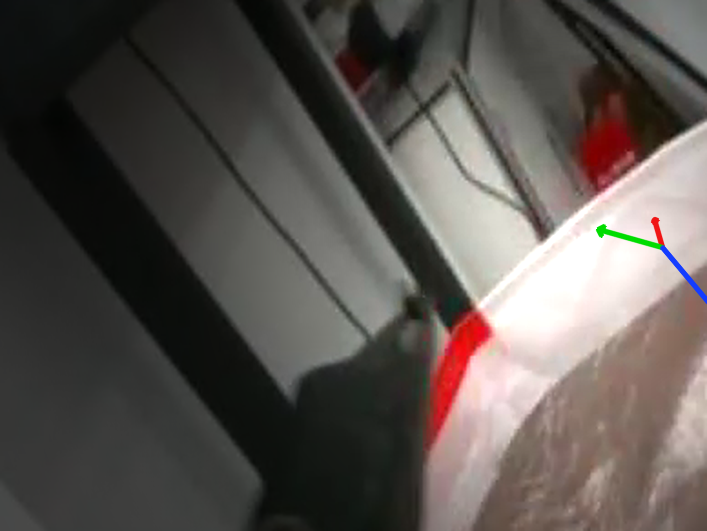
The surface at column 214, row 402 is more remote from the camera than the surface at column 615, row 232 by 554 mm.
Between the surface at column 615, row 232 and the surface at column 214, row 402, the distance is 592 mm.
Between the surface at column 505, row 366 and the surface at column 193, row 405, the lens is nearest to the surface at column 505, row 366.
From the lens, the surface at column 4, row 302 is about 762 mm away.
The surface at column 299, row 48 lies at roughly 1251 mm from the camera.
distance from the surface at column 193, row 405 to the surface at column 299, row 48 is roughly 492 mm
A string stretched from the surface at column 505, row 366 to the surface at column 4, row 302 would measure 609 mm.
